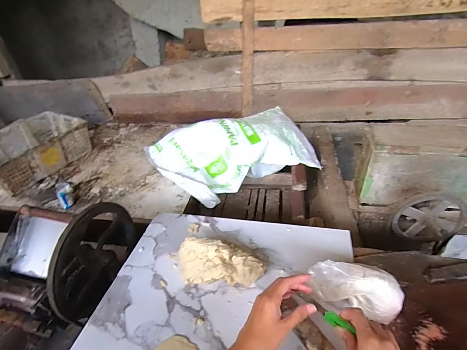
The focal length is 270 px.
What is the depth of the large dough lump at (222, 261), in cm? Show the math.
Opposite edges: (178, 260), (265, 264)
Physical size ≈ 18.0 cm
Size in pixels = √((265 − 178)² + (264 − 260)²) = 87 px
Distance from the camera = focal length × physical size ÷ size in pixels = 270 × 18.0 ÷ 87 = 55.9 cm
